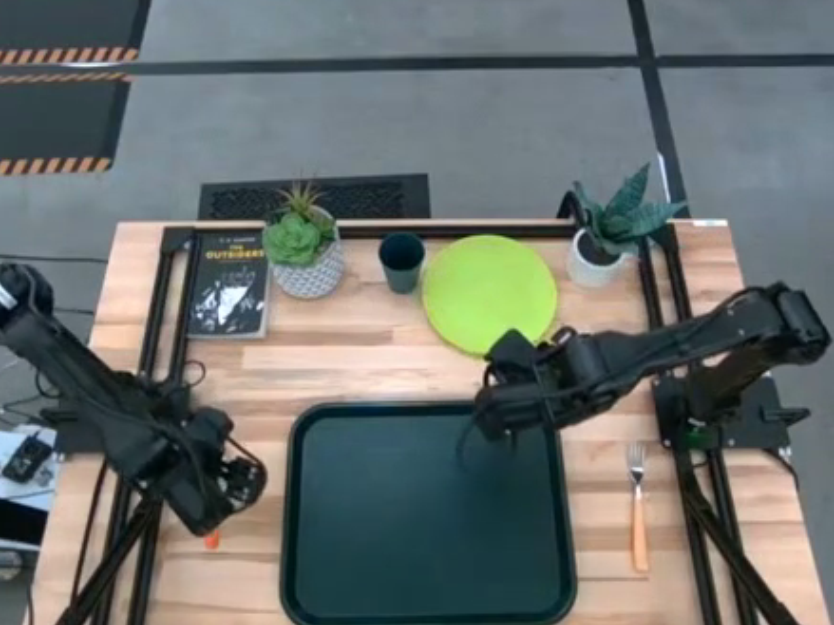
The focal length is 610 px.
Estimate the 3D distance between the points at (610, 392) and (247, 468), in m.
0.515
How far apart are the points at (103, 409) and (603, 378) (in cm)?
55.7
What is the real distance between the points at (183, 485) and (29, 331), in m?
0.249
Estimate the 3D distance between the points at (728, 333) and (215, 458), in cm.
67.9
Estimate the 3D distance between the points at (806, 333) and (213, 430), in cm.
75.2
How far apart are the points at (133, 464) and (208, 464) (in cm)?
14.9
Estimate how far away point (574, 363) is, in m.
0.628
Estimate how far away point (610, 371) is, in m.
0.617
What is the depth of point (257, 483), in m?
0.852
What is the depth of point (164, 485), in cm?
73.3
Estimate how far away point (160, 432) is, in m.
0.712
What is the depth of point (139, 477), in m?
0.705
